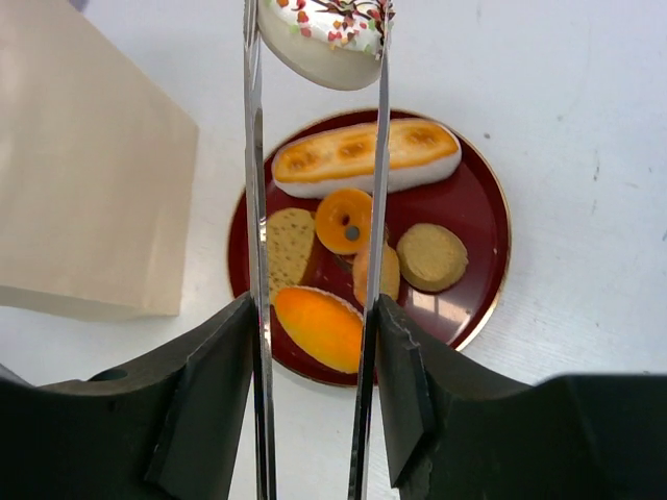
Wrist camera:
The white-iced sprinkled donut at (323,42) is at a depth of 16 centimeters.
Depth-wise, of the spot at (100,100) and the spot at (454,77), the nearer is the spot at (100,100).
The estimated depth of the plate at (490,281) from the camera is 40 centimeters.
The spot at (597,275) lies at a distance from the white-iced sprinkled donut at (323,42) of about 34 centimeters.
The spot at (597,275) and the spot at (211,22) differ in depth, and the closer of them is the spot at (597,275).
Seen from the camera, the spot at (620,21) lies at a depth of 43 centimeters.
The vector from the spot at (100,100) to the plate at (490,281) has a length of 40 centimeters.
